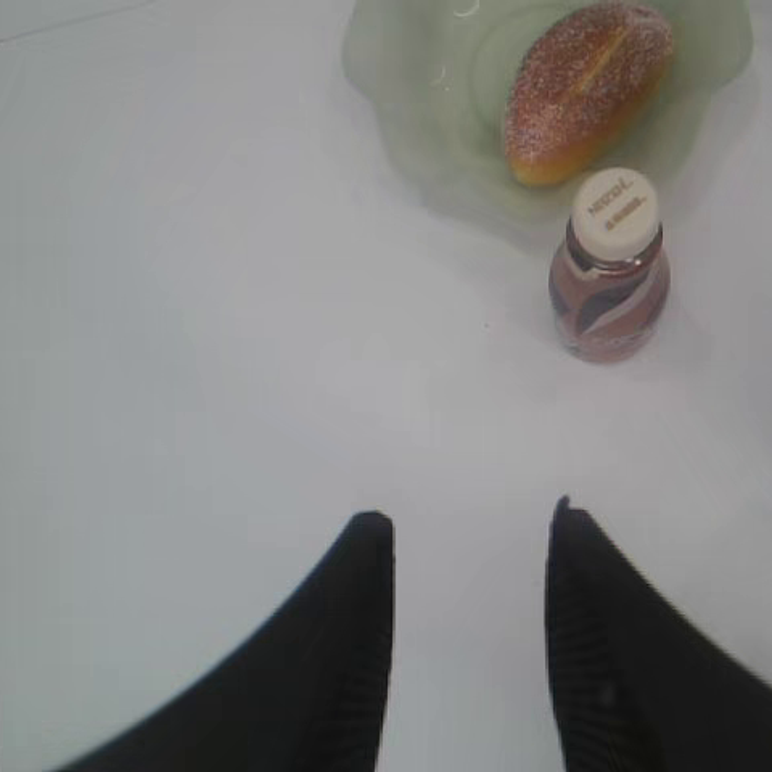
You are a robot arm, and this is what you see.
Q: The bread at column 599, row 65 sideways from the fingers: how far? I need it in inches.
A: 2.8 right
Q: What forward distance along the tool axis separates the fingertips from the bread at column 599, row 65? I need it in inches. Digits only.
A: 13.2
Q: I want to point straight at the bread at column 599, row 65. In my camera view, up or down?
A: up
